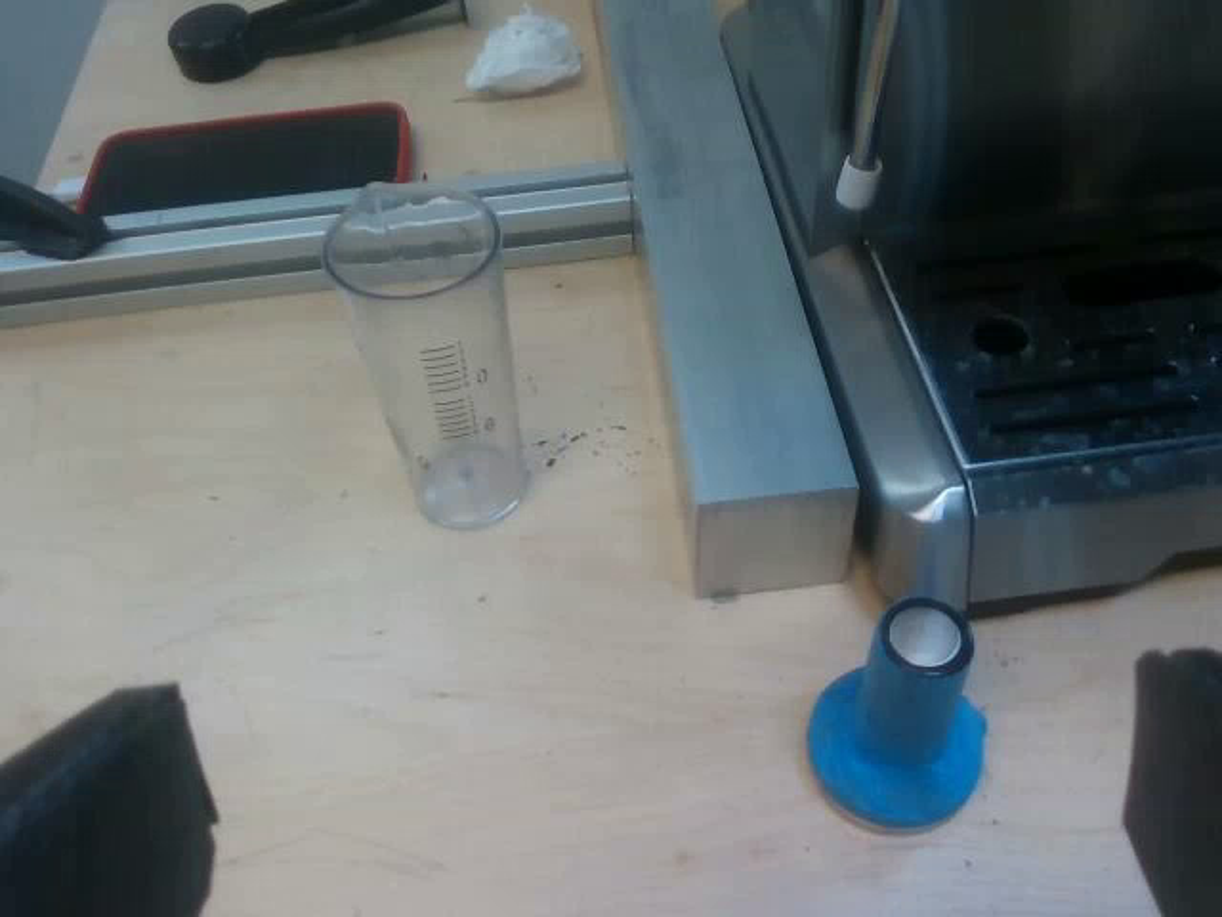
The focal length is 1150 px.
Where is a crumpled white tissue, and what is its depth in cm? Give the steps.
Pixel: (520, 54)
Endpoints: (478, 52), (581, 52)
Span in pixels = 581 - 478 = 103 px
Real span ≈ 5.2 cm
Depth = focal length * real span / span in pixels = 1150 * 5.2 / 103 = 58.1 cm
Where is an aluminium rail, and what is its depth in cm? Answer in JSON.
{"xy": [230, 239], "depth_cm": 48.3}
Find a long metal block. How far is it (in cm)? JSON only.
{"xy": [716, 287], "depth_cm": 41.4}
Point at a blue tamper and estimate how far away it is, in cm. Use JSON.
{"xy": [902, 717], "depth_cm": 30.5}
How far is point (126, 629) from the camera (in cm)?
39.4
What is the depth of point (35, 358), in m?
0.484
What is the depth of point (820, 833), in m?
0.336
